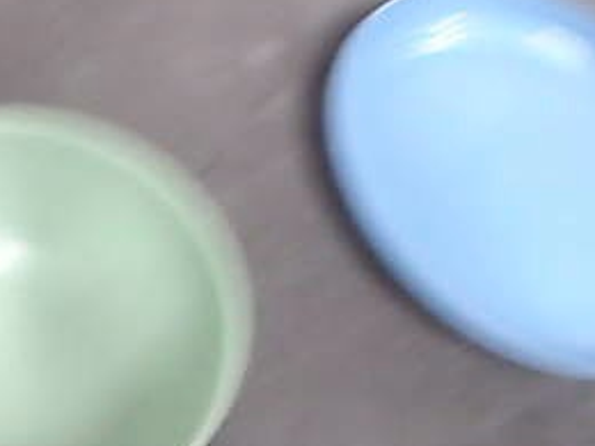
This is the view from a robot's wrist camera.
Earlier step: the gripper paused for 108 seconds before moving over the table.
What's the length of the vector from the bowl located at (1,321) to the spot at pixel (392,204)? Straight line: 6.4 in.
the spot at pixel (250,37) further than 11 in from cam Yes
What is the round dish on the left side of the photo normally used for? It is normally used for holding or serving food.
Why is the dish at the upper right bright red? It isn't red; it's light blue.
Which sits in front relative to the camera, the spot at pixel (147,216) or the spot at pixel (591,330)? That would be the spot at pixel (147,216).
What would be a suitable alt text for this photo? A green bowl and a blue dish sit apart on a greyish-brown surface, both partly out of frame.
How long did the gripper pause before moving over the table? It paused for 108 seconds.
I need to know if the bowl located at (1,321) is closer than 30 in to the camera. Yes
